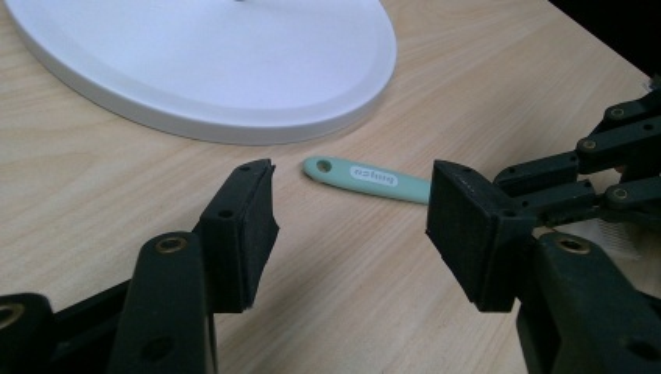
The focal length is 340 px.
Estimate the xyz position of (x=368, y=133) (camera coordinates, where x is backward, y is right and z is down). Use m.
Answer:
(-0.186, 0.021, -0.030)

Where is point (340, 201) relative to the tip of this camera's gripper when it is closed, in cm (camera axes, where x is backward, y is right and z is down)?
(-4.5, -0.5, 0.5)

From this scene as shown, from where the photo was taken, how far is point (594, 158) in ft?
0.550

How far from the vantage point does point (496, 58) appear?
286mm

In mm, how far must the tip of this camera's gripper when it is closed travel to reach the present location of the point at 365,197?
51

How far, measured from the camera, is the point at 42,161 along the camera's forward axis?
0.405 ft

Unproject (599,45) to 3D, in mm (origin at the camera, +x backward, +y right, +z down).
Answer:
(-390, 312, -164)

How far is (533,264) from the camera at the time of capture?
0.237 feet

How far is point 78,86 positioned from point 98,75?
1.1cm

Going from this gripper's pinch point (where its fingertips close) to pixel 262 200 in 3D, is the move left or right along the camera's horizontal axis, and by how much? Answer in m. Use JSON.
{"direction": "left", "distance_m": 0.028}

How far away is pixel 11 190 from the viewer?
0.115 m

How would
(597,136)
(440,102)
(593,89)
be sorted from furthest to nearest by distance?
1. (593,89)
2. (440,102)
3. (597,136)

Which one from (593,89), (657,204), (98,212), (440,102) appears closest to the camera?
(98,212)

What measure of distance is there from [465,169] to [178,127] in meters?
0.114

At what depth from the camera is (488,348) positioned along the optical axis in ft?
0.465

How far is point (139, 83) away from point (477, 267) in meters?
0.144

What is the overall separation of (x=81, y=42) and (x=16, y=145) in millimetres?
51

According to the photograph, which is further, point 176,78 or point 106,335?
point 176,78

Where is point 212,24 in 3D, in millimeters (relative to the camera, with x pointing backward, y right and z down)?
(-176, -62, -86)

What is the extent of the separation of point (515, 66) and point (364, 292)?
256 mm

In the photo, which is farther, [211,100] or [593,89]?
[593,89]

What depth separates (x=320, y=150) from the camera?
0.169m

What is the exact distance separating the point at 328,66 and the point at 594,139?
0.464 feet

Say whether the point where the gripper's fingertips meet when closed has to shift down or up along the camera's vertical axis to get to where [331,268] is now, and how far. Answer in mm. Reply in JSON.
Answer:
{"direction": "down", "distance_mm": 31}

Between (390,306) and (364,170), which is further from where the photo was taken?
(364,170)

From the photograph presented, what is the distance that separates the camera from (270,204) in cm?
10.1

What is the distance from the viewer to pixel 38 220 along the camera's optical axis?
0.371ft
